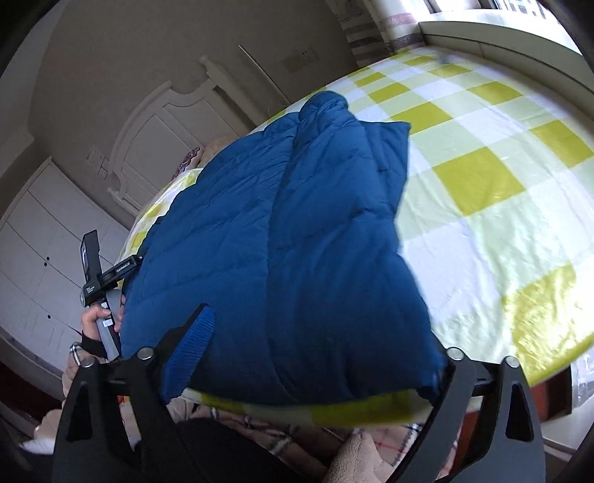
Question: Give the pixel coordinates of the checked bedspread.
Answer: (x=479, y=178)

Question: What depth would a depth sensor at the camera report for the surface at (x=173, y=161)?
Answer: Around 139.3 centimeters.

